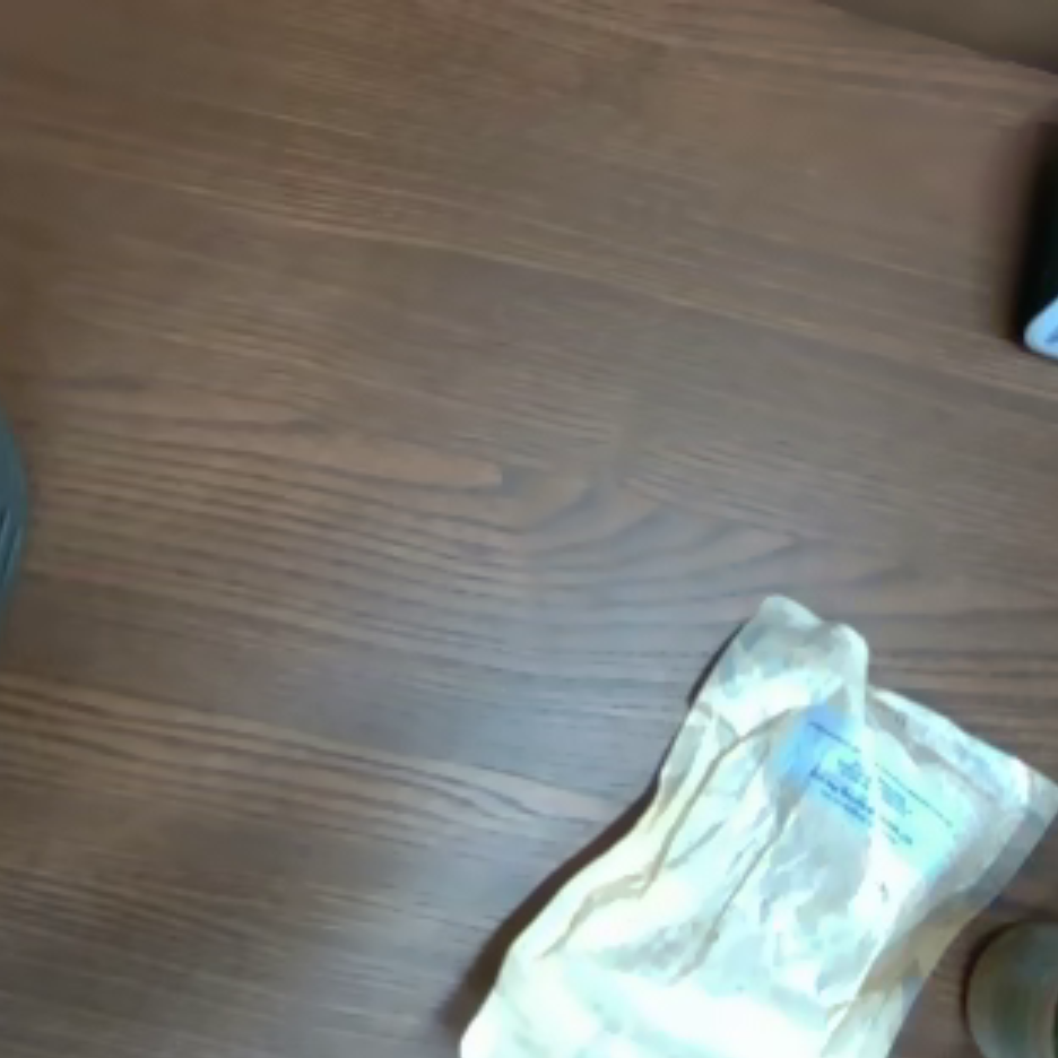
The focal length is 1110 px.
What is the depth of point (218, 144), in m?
0.459
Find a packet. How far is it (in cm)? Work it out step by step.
Position in the image: (710, 985)
Edge pixels: (632, 831), (899, 1022)
Span in the image = √((899 - 632)² + (1022 - 831)²) = 328 px
Real span ≈ 12.3 cm
Depth = focal length · real span / span in the image = 1110 · 12.3 / 328 = 41.6 cm
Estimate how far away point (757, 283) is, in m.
0.485
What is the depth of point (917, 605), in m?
0.475
